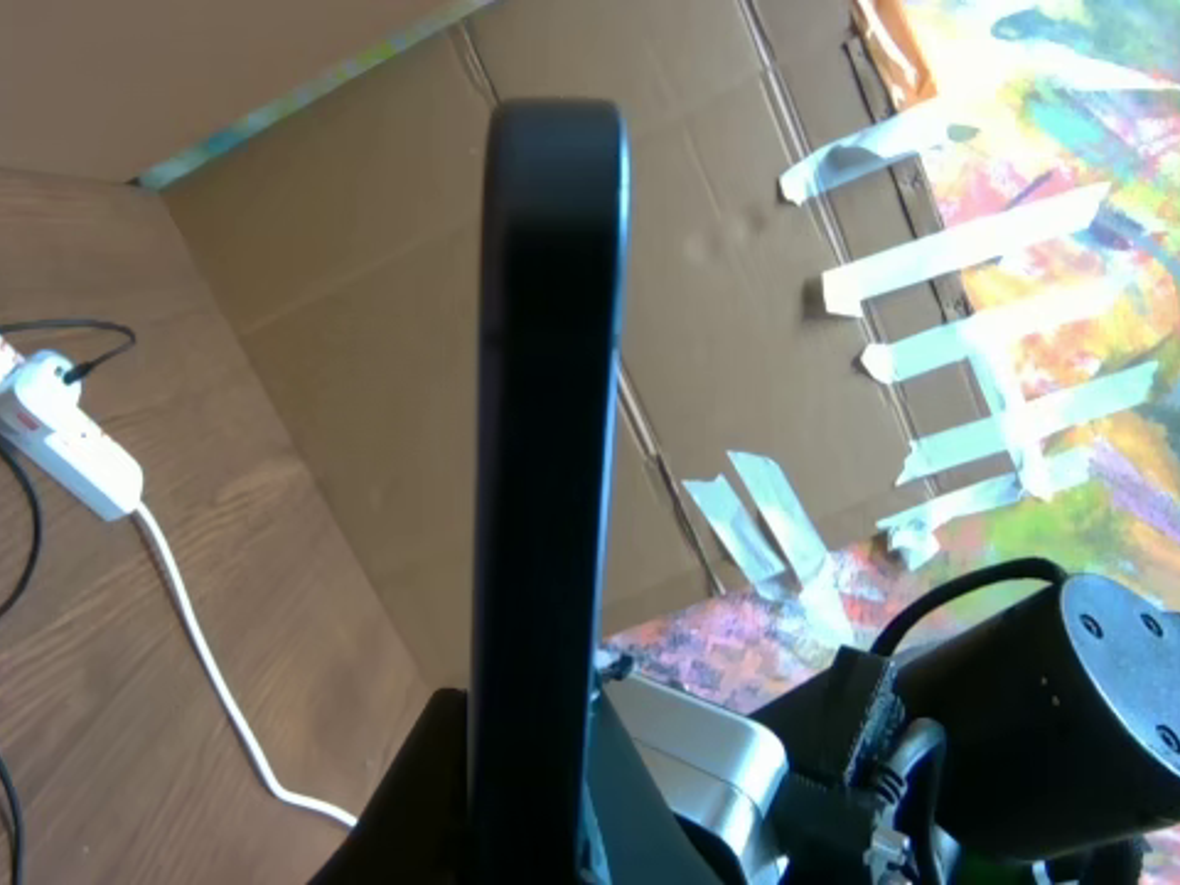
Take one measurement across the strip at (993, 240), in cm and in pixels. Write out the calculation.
Actual size ≈ 33.2 cm
Edges: (823, 300), (1099, 204)
Size in pixels = √((1099 − 823)² + (300 − 204)²) = 292 px
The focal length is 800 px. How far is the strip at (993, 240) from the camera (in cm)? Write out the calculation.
Depth = focal length × actual size / size in pixels = 800 × 33.2 / 292 = 91.0 cm
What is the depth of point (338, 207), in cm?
102.0
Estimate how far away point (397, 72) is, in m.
0.971
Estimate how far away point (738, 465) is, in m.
1.050
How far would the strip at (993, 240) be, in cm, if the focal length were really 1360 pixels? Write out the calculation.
Depth = focal length × actual size / size in pixels = 1360 × 33.2 / 292 = 154.6 cm
